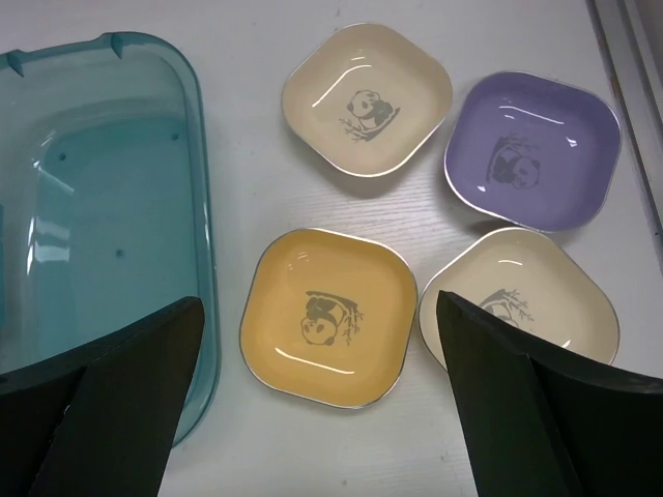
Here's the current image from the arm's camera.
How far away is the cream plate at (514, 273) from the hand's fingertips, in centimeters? 28.5
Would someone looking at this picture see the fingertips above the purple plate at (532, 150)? no
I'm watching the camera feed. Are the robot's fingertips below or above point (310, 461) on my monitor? above
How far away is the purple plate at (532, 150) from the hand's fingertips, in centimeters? 34.0
